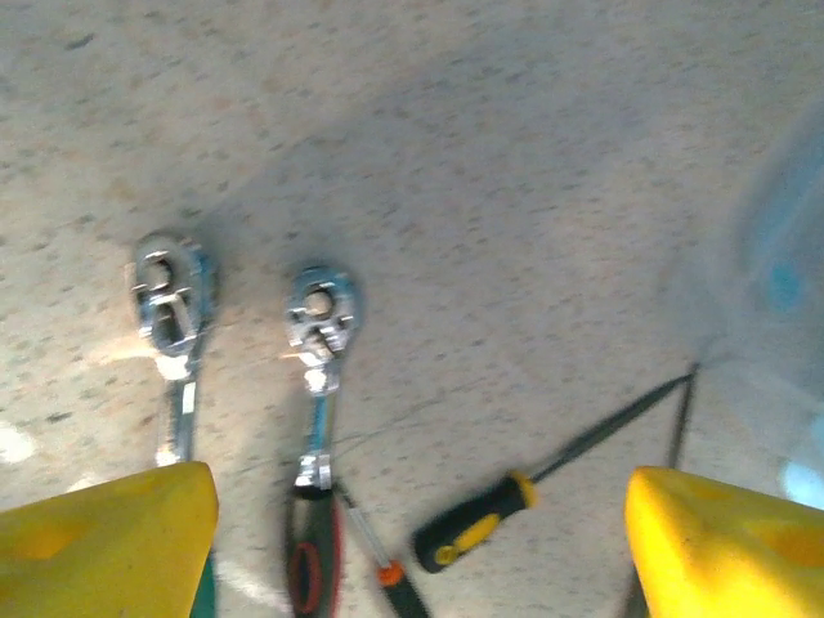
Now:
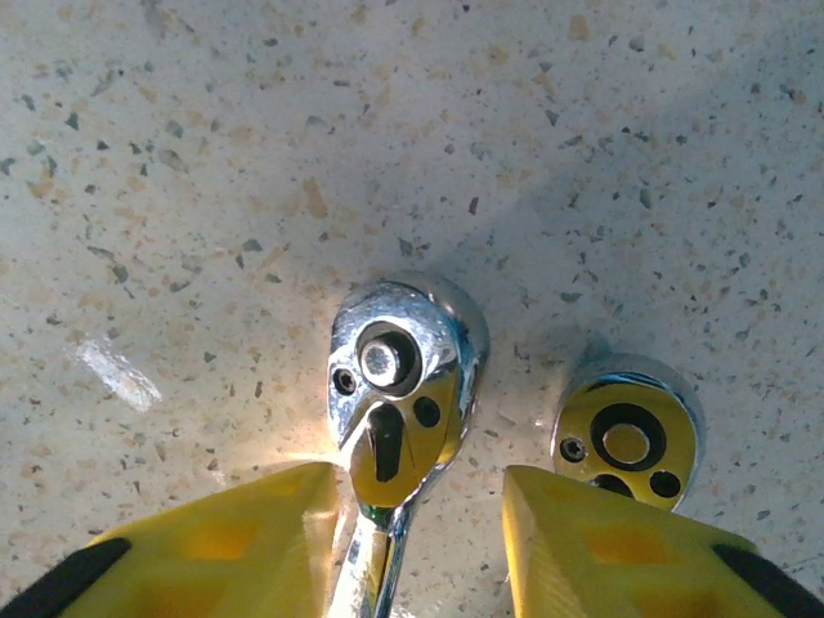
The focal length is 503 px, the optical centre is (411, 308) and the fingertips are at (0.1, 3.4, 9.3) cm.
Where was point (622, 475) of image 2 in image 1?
[323, 323]
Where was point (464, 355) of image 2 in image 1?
[203, 269]
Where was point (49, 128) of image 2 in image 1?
out of view
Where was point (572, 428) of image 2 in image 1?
[293, 305]
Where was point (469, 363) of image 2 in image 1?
[207, 273]
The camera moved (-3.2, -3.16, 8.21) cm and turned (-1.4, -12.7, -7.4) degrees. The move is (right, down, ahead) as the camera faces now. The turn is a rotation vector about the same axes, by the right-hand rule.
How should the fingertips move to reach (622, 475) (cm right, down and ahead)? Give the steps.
Same point in image 1: (323, 323)
Lens distortion: small
With the camera's turn undone = (323, 323) rotated by (1.4, 12.7, 7.4) degrees = (435, 306)
Parallax in x = 435 − 622 = -187 px
Pixels from centre = 435 − 411 = 24 px
Depth = (focal length × move right − pixels from centre × move ahead) / parallax = (503 × (-3.2) − 24 × 8.21) / (-187) = (-1609.6 − 197.04) / (-187) = -1806.64 / (-187) = 9.7 cm
Right of the camera = (x − centre x) × depth / focal length = (622 − 411) × 9.7 / 503 = 4.1 cm
Down from the camera = (y − centre y) × depth / focal length = (475 − 308) × 9.7 / 503 = 3.2 cm
Offset = (right, down, depth) − fingertips = (4.1, 3.2, 9.7) − (0.1, 3.4, 9.3) = (4.0, -0.2, 0.4) cm
Between the fingers? maybe
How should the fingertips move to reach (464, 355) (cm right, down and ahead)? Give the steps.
Same point in image 1: (203, 269)
Lens distortion: small
With the camera's turn undone = (203, 269) rotated by (1.4, 12.7, 7.4) degrees = (331, 241)
Parallax in x = 331 − 464 = -133 px
Pixels from centre = 331 − 411 = -80 px
Depth = (focal length × move right − pixels from centre × move ahead) / parallax = (503 × (-3.2) − (-80) × 8.21) / (-133) = (-1609.6 − (-656.8)) / (-133) = -952.8 / (-133) = 7.2 cm
Right of the camera = (x − centre x) × depth / focal length = (464 − 411) × 7.2 / 503 = 0.8 cm
Down from the camera = (y − centre y) × depth / focal length = (355 − 308) × 7.2 / 503 = 0.7 cm
Offset = (right, down, depth) − fingertips = (0.8, 0.7, 7.2) − (0.1, 3.4, 9.3) = (0.7, -2.7, -2.1) cm
Between the fingers? no
